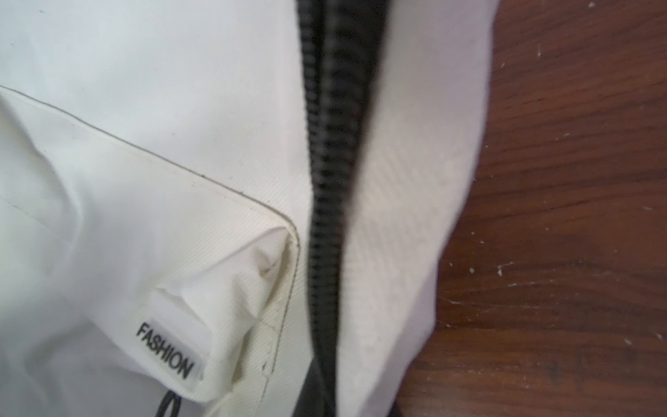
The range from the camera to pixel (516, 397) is 142 mm.
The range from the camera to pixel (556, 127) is 138 mm.
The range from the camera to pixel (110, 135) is 128 mm.
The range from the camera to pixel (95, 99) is 129 mm.
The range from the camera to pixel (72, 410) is 185 mm.
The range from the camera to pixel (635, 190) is 127 mm.
